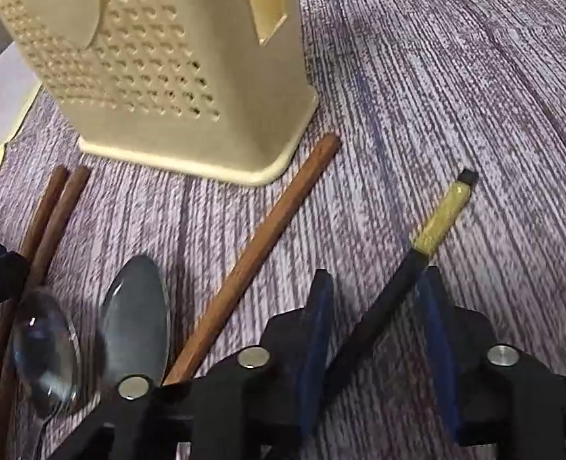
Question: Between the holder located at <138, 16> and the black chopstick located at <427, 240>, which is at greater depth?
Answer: The black chopstick, it's more distant.

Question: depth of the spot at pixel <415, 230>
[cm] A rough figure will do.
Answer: The spot at pixel <415, 230> sits about 14 centimeters away.

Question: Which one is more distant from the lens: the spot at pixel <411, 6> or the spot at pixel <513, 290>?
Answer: Looks like the spot at pixel <411, 6>.

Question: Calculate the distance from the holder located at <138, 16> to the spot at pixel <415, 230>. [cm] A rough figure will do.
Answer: About 12 centimeters apart.

